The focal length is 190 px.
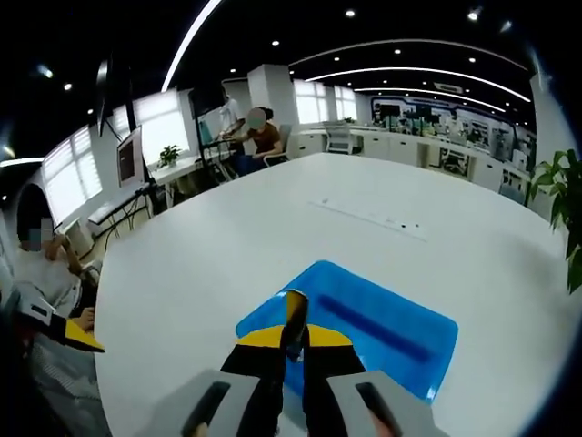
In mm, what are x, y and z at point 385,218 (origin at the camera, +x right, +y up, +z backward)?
(192, 27, -371)

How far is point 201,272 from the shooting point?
294mm

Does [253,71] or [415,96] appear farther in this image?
[415,96]

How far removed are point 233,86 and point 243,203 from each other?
4786 millimetres

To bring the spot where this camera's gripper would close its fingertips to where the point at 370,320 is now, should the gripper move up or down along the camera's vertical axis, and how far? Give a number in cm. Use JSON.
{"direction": "down", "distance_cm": 3.5}

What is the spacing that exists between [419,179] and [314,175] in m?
0.388

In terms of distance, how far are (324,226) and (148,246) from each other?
43.8cm

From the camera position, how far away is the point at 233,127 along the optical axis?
2.113 metres

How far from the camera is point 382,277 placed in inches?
9.53

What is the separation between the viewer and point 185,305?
9.21 inches

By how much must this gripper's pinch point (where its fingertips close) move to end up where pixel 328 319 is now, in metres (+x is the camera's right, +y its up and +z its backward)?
(0.035, -0.037, -0.072)

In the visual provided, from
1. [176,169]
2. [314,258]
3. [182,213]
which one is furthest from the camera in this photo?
[176,169]

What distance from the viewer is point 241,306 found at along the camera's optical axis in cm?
23.1

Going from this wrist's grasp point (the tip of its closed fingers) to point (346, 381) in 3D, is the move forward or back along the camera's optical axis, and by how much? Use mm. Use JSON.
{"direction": "back", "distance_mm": 76}

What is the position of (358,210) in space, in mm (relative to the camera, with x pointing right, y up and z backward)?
(144, 45, -408)

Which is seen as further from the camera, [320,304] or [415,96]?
[415,96]

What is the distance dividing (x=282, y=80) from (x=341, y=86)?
2627 millimetres

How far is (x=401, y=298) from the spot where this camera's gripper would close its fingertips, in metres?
0.098

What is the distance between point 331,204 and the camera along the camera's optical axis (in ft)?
1.480

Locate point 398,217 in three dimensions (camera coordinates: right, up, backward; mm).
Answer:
(224, 30, -366)

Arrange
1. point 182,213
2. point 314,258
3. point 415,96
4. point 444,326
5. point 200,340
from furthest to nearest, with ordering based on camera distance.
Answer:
point 415,96 > point 182,213 > point 314,258 > point 200,340 > point 444,326

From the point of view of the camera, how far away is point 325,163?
81.6 cm

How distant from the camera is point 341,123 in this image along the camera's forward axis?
2.350m

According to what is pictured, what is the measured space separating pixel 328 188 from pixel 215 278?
1.285ft

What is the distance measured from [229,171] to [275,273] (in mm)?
2155

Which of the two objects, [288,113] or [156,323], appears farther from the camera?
[288,113]

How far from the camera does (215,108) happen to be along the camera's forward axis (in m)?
1.447
